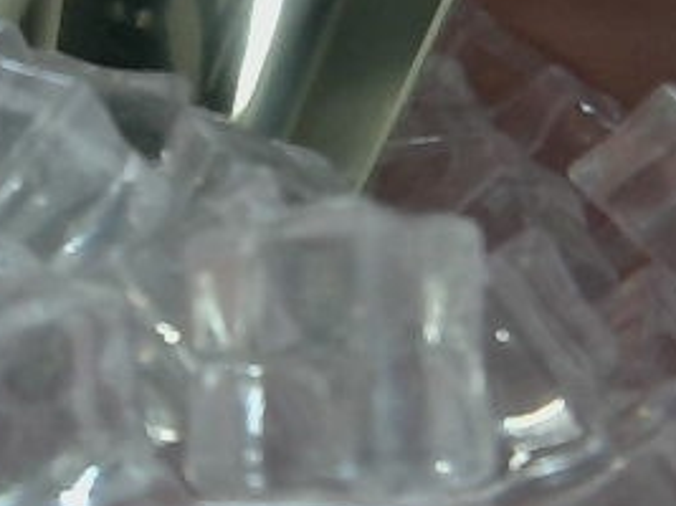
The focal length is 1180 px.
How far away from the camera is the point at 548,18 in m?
0.222

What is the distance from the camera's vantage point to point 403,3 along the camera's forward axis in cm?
17.6

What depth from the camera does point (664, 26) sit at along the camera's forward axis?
8.31 inches

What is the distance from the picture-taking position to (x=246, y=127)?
6.74 inches

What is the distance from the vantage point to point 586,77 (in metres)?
0.221
